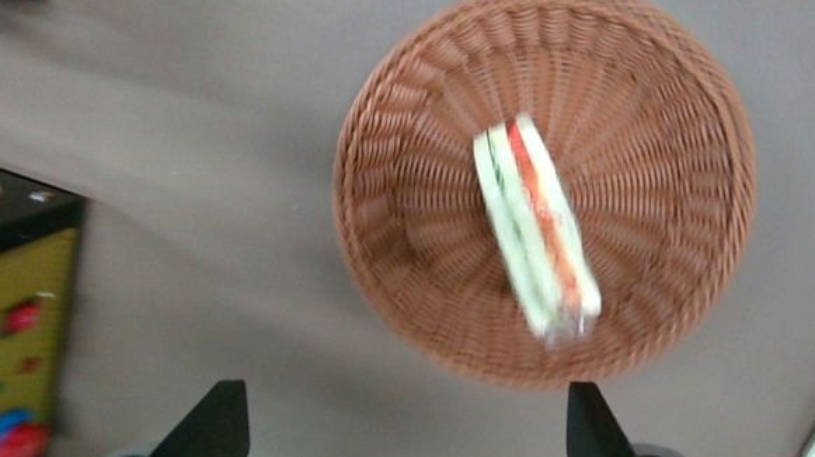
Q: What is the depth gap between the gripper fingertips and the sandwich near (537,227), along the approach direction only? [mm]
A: 188 mm
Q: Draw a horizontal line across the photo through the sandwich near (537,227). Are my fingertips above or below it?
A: below
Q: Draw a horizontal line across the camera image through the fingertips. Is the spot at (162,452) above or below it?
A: below
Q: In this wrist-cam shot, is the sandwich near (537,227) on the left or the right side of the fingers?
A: right
